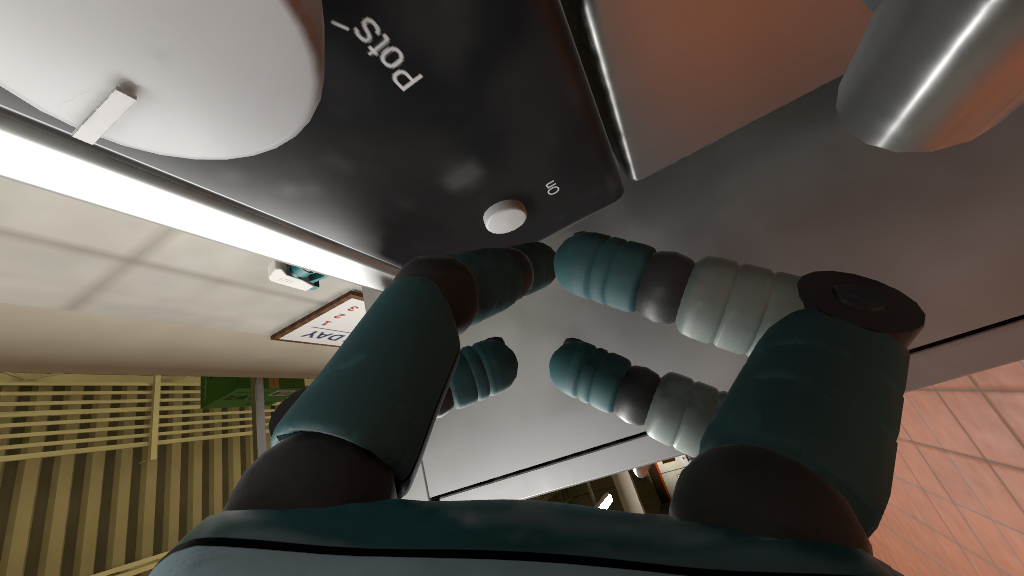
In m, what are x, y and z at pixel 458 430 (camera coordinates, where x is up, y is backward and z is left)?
(-0.115, -0.306, 0.043)

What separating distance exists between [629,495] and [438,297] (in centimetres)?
700.8

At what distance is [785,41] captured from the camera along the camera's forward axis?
0.11m

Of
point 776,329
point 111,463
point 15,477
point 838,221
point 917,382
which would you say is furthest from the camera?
point 111,463

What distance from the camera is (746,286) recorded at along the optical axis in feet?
0.23

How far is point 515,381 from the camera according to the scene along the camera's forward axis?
294 millimetres

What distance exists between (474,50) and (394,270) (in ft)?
0.35

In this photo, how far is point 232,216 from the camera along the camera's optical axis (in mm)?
111

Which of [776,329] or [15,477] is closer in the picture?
[776,329]

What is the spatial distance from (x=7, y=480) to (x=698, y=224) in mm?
5265

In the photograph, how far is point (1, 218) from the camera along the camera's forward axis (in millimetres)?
690

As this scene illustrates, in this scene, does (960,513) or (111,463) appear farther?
(111,463)

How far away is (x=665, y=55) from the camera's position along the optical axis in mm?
103

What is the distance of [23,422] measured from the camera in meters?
3.23

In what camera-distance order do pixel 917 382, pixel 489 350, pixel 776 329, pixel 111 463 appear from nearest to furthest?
pixel 776 329
pixel 489 350
pixel 917 382
pixel 111 463

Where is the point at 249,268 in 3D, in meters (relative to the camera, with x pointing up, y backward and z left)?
(0.053, -1.033, 0.717)

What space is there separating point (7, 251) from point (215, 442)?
470.7 centimetres

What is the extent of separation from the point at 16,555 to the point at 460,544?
5.17 meters

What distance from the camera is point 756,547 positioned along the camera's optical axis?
0.03 m

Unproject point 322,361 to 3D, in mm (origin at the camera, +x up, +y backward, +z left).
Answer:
(-361, -1856, 930)

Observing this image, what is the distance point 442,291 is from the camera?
7.5 cm

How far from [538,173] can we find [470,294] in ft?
0.21
